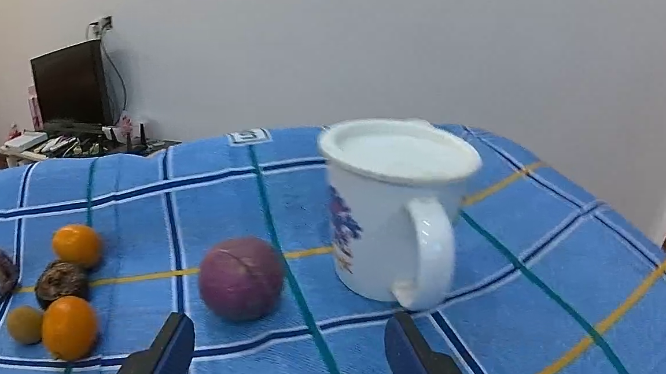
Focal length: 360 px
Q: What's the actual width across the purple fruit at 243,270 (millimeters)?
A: 48mm.
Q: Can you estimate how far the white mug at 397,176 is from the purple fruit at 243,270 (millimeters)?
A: 95mm.
